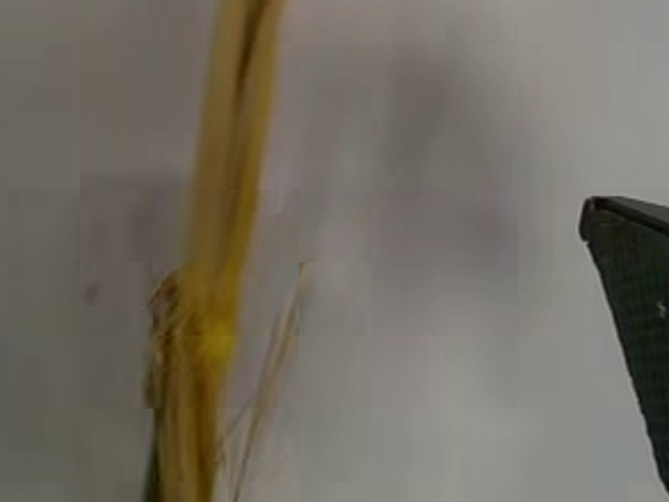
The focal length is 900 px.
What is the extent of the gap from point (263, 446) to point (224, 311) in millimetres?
20

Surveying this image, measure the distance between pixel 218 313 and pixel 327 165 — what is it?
0.087 feet

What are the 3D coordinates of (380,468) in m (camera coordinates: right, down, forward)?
(0.006, 0.029, 0.128)

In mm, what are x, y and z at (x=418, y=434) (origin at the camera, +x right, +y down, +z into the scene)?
(11, 25, 129)

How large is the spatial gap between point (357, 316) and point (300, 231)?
0.014 metres

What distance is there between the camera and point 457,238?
13.1 centimetres

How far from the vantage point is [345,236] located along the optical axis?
128 mm

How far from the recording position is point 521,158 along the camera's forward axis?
0.436 feet

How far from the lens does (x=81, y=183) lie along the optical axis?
12.1cm

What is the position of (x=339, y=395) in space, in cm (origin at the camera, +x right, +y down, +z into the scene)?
(0.0, 2.0, 12.8)

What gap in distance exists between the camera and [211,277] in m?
0.119

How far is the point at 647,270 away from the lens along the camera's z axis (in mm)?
95

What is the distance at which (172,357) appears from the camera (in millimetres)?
120

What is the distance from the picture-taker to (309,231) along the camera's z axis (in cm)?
12.8

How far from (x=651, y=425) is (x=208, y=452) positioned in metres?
0.055

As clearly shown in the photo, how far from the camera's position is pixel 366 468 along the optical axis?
0.419 feet

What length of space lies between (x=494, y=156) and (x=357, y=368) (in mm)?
36

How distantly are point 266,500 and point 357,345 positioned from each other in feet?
0.079
